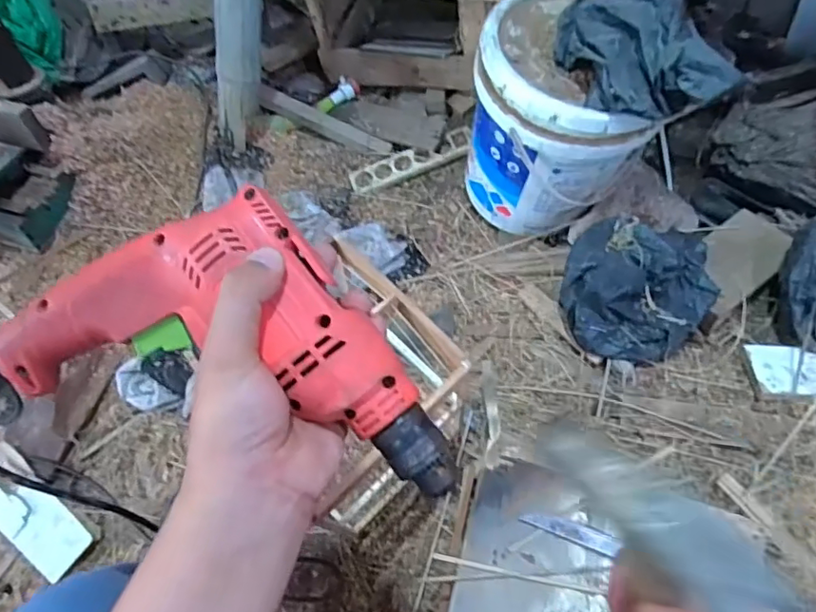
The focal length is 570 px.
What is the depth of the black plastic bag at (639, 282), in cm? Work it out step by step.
Opposite edges: (559, 290), (720, 290)
True size: about 26.2 cm
Size in the image = 720 - 559 = 161 px
Depth = focal length * true size / size in the image = 570 * 26.2 / 161 = 92.8 cm
